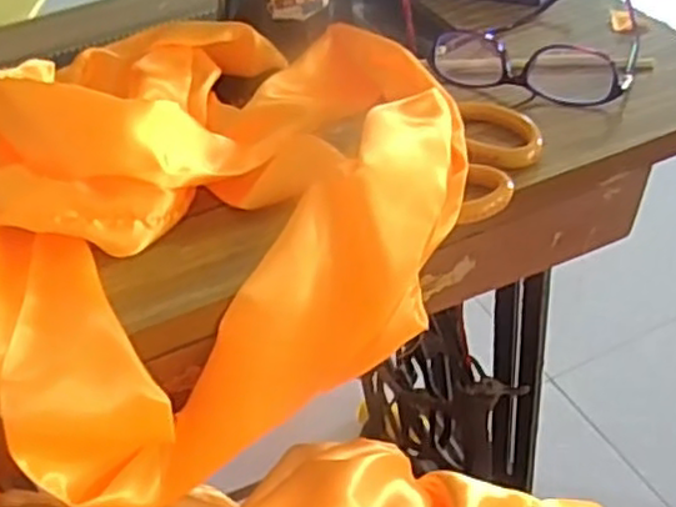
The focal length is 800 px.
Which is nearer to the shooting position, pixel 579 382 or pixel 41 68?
pixel 41 68

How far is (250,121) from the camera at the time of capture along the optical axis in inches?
19.22

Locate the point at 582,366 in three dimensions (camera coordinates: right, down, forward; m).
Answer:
(0.403, 0.186, 1.293)

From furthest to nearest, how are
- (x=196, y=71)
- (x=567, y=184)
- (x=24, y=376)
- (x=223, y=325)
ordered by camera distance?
(x=196, y=71) → (x=567, y=184) → (x=223, y=325) → (x=24, y=376)

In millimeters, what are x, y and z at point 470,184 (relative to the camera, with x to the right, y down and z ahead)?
(70, -36, 423)

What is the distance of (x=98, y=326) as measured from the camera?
14.76 inches

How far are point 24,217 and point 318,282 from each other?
0.514ft

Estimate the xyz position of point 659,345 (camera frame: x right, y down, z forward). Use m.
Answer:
(0.532, 0.152, 1.300)

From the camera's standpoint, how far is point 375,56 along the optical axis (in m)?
0.504

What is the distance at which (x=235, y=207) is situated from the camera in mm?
457

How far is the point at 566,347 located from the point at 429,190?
100.7 cm

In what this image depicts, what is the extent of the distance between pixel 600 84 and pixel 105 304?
31.5 centimetres

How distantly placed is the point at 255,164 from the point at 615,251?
127.1 cm

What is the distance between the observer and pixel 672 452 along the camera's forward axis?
1.132 meters

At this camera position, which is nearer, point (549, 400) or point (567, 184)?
point (567, 184)

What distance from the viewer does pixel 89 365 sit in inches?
14.27

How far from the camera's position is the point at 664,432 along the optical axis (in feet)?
3.799

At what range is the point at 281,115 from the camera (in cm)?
49.3

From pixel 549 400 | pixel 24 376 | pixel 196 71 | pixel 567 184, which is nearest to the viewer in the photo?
pixel 24 376

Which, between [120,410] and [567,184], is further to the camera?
[567,184]

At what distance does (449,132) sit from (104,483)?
25.9 centimetres

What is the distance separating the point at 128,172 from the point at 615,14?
36.1 cm

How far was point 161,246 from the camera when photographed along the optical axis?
442mm
